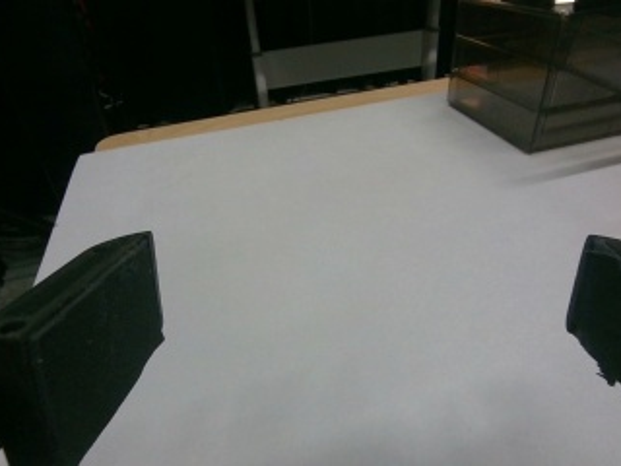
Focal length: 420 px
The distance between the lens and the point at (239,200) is 32.8cm.
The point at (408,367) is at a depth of 19.4cm.
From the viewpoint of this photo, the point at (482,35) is 36.1cm away.
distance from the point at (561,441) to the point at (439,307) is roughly 8.0cm
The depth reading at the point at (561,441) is 15.9cm.
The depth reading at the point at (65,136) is 134.5cm.
